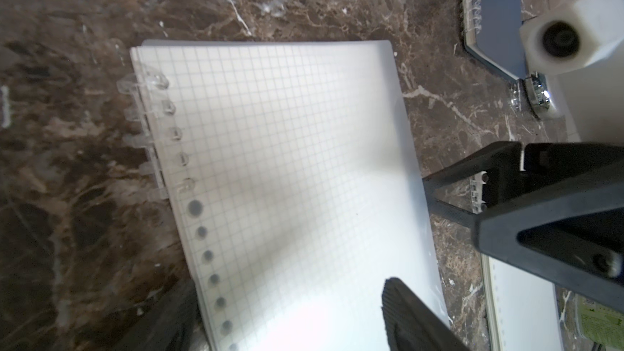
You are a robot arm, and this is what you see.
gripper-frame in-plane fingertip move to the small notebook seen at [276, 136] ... 0.6 centimetres to the left / 4.0 centimetres up
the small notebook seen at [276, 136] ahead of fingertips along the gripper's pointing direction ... 5.2 centimetres
